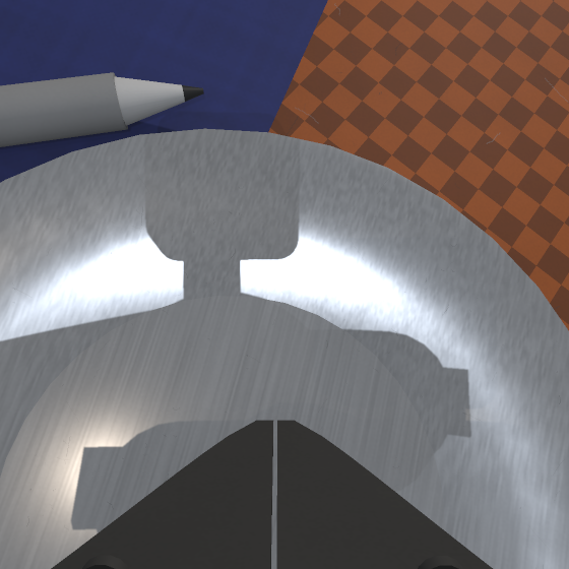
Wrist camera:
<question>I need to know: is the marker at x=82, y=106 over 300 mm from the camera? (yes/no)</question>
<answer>no</answer>
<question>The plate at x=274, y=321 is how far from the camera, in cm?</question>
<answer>about 12.3 cm</answer>
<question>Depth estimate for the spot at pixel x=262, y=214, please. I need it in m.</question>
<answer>about 0.122 m</answer>
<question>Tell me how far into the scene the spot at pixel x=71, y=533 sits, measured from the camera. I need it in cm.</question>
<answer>about 10.6 cm</answer>
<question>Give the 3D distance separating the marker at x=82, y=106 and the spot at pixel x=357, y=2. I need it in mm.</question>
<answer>about 100 mm</answer>
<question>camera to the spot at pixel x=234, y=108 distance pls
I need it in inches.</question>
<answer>about 5.6 in</answer>
